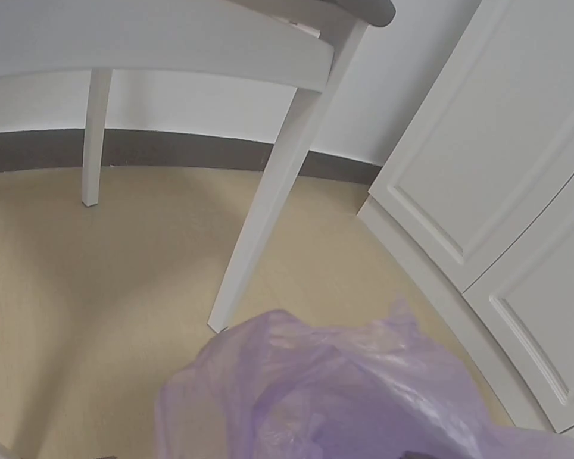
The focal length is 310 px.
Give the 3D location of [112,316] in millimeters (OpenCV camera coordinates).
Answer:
(-248, 115, 382)

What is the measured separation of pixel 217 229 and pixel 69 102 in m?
0.420

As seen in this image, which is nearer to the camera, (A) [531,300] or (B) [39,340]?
(B) [39,340]

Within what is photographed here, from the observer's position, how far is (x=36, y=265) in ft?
1.282

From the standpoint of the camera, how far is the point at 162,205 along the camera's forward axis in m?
0.635

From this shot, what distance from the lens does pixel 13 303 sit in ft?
1.071

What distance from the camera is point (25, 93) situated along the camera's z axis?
18.92 inches

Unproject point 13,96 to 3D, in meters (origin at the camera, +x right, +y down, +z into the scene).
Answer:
(-0.517, -0.300, 0.468)

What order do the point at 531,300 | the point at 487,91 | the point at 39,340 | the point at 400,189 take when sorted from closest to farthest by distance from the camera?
the point at 39,340
the point at 531,300
the point at 487,91
the point at 400,189

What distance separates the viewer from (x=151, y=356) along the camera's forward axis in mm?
360

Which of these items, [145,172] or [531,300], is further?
[145,172]

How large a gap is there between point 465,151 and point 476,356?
489 mm

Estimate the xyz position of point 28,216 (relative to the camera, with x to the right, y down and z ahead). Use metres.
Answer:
(-0.468, -0.051, 0.460)

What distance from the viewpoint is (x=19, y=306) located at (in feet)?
1.076

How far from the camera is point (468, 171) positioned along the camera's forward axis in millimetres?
695

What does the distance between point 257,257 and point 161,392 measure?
0.683 ft

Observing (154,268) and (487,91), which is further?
(487,91)

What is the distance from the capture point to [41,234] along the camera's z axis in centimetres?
44.3

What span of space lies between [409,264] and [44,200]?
0.886 meters

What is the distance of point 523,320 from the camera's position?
1.887 feet

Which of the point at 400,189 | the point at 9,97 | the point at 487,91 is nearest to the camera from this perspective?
the point at 9,97

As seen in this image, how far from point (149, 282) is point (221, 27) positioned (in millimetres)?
412

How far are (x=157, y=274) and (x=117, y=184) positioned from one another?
11.08 inches
